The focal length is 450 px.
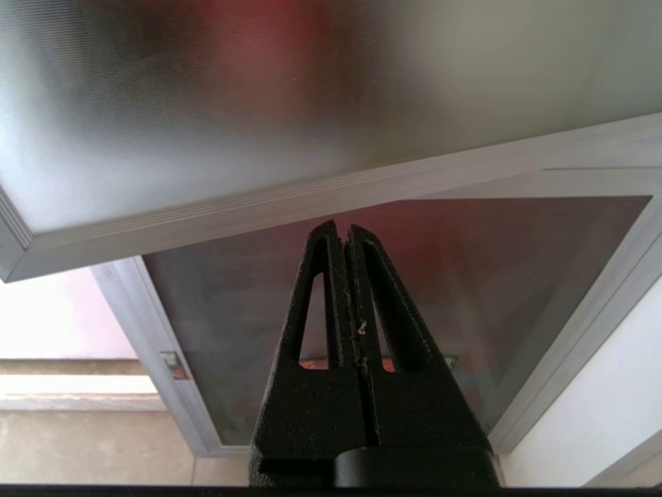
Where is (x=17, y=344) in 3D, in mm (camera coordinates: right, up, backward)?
(-762, -234, -1042)

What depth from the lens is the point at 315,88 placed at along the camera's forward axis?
270mm

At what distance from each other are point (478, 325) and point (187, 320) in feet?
1.339

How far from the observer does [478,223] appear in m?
0.500

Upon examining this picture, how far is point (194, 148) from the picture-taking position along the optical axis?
0.895 feet

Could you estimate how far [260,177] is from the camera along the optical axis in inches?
11.95

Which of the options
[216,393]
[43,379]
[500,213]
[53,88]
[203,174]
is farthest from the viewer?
[43,379]

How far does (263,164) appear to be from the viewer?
0.297 metres

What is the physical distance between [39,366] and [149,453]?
356 millimetres

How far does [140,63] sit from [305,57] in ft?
0.294

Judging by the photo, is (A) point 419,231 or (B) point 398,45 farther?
(A) point 419,231

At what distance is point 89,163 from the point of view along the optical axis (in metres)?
0.257

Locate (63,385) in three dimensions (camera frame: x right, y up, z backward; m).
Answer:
(-0.697, -0.356, -1.123)

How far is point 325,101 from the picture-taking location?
27.9cm

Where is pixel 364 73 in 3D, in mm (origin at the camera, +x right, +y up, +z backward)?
(20, 106, -275)

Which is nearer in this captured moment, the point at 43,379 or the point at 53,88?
the point at 53,88

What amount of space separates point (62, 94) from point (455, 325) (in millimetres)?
552

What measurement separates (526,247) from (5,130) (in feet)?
1.652

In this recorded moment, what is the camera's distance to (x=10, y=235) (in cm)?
27.0

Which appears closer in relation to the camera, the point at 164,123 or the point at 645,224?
the point at 164,123

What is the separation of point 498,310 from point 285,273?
29.5 cm

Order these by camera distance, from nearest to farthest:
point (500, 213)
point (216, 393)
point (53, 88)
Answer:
point (53, 88) < point (500, 213) < point (216, 393)

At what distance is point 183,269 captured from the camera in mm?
543
